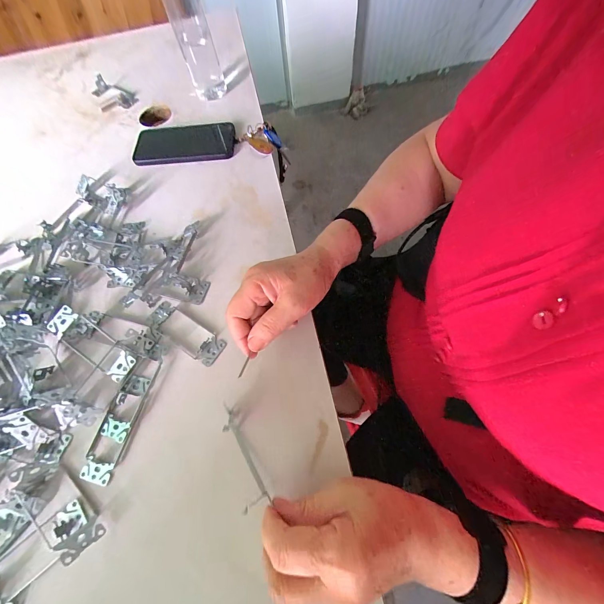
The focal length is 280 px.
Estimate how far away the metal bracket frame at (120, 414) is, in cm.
30.2
